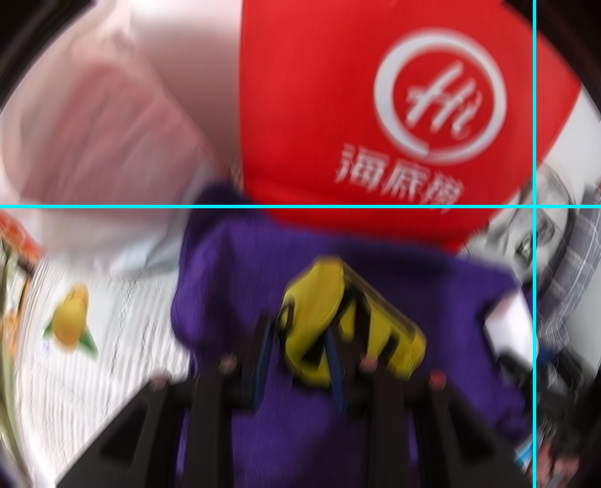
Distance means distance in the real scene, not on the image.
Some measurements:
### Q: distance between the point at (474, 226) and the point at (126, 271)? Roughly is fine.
301 mm

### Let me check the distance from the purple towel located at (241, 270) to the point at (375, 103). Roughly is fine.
140 mm

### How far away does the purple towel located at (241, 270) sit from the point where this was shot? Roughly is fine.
164 mm

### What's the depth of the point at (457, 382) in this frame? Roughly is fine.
159 mm

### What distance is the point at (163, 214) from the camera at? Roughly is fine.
136 mm

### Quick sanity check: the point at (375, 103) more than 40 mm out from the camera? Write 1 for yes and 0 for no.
1

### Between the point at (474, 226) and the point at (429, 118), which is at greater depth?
the point at (474, 226)

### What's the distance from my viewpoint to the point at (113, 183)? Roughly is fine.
89 mm

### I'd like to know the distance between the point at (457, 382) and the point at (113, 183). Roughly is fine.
306 mm

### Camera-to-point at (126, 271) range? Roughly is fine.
145 mm

